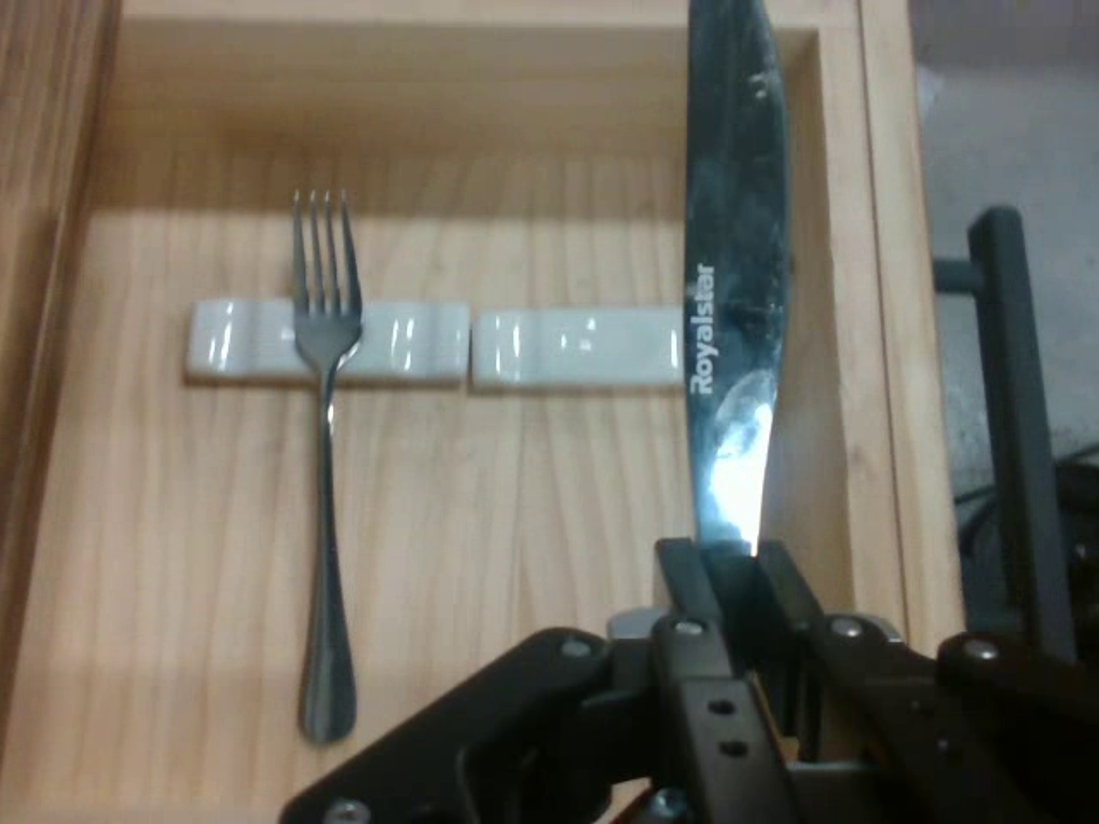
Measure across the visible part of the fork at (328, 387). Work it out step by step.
True size: about 23.1 cm
Edges: (326, 194), (334, 740)
Apparent size = sqrt((334 - 326)^2 + (740 - 194)^2) = 546 px
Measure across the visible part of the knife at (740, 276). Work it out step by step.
True size: about 1.7 cm
Edges: (686, 276), (787, 277)
Apparent size = sqrt((787 - 686)^2 + (277 - 276)^2) = 101 px
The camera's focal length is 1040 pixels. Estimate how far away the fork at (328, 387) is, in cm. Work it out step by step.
Depth = focal length * true size / apparent size = 1040 * 23.1 / 546 = 44.0 cm
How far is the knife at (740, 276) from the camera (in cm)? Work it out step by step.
Depth = focal length * true size / apparent size = 1040 * 1.7 / 101 = 17.5 cm
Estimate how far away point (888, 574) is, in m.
0.313
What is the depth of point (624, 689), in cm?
13.1
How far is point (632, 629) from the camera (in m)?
0.147
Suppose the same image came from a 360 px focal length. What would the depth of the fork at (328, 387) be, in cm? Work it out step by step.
Depth = focal length * true size / apparent size = 360 * 23.1 / 546 = 15.2 cm
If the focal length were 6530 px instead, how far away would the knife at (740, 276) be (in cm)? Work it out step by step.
Depth = focal length * true size / apparent size = 6530 * 1.7 / 101 = 109.9 cm
